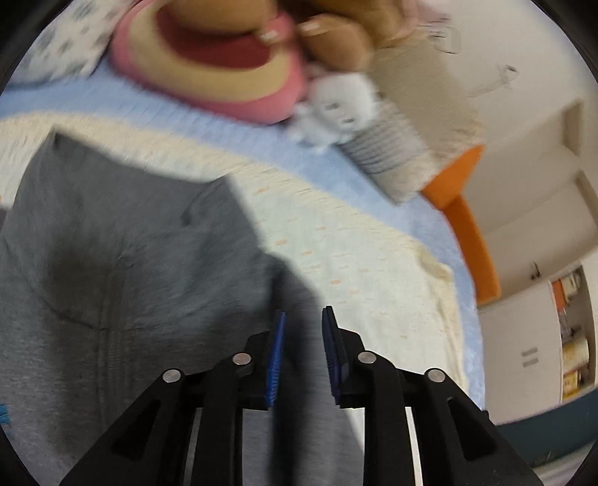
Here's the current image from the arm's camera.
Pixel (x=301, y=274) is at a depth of 22.0 centimeters.
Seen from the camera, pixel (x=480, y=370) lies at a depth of 45.4 centimeters.
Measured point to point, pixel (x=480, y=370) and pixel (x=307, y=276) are 64.2 centimeters apart.
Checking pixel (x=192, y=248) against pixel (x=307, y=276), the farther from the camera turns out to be pixel (x=307, y=276).
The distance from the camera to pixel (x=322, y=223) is 27.8 centimeters.
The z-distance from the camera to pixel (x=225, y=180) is 18.5 centimeters.
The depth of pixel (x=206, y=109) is 24.0 centimeters.
